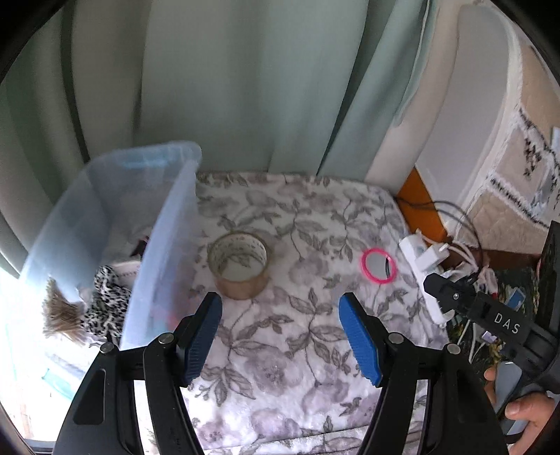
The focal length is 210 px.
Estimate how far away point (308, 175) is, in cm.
46.3
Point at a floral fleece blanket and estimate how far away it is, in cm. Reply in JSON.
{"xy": [280, 384], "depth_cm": 23.0}
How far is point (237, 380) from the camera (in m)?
0.23
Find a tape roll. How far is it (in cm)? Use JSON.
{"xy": [238, 258], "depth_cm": 34.0}
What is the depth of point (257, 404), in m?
0.21
